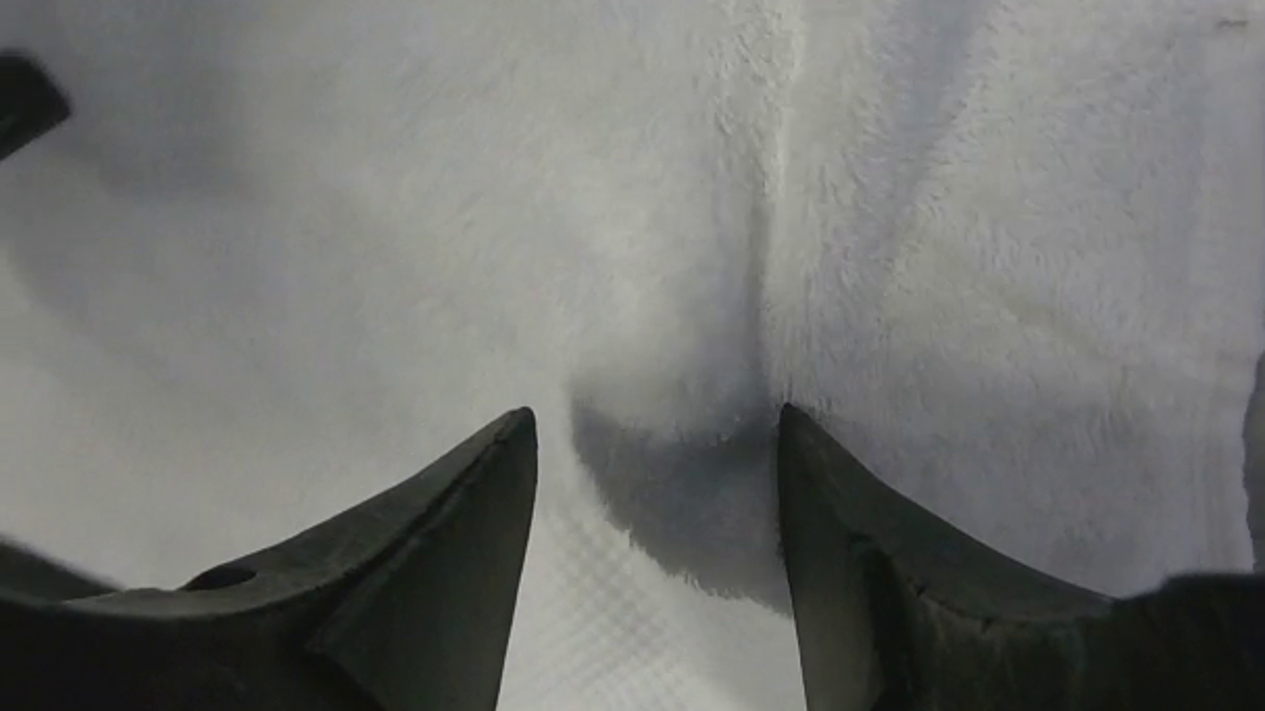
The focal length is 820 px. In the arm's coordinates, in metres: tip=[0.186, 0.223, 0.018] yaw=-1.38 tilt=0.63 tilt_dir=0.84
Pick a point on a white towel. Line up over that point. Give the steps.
White towel: pixel (651, 140)
Where the gripper would land: (687, 401)
Offset right in the picture ~ -0.006 m
Offset up in the picture ~ 0.051 m
Picture right, in the arm's axes = (cos(yaw), sin(yaw)) = (cos(-1.38), sin(-1.38)) = (0.190, -0.982)
Picture up, in the arm's axes = (-sin(yaw), cos(yaw)) = (0.982, 0.190)
Move = offset right * picture right + offset up * picture up = -0.006 * (0.190, -0.982) + 0.051 * (0.982, 0.190) = (0.049, 0.016) m
Target = tip + move = (0.186, 0.223) + (0.049, 0.016) = (0.235, 0.239) m
Distance to move = sqrt(0.049**2 + 0.016**2) = 0.052 m
Lined up before the move (within 0.02 m)? 0.052 >= 0.02, so no
